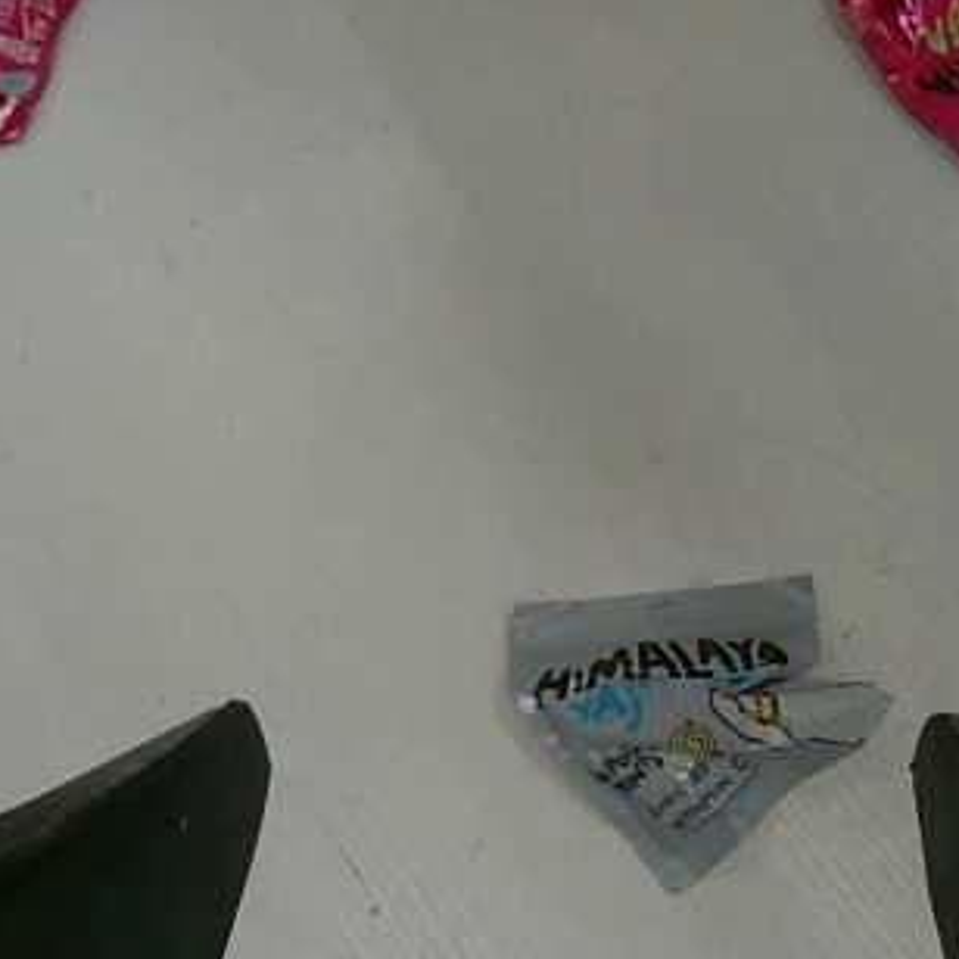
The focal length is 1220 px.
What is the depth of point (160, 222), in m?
0.393
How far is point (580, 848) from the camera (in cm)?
35.2
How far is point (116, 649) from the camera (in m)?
0.369
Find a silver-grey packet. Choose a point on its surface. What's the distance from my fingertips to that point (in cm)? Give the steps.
Where the fingertips would meet: pixel (587, 743), depth ~ 14.9 cm
Silver-grey packet: pixel (661, 699), depth ~ 33.1 cm
Ahead = object depth - fingertip depth = 33.1 - 14.9 = 18.2 cm
Right of the fingertips ~ 1.2 cm
Down from the fingertips ~ 0.8 cm
Straight-line distance = sqrt(ahead**2 + right**2 + down**2) = sqrt(18.2**2 + 1.2**2 + 0.8**2) = 18.3 cm
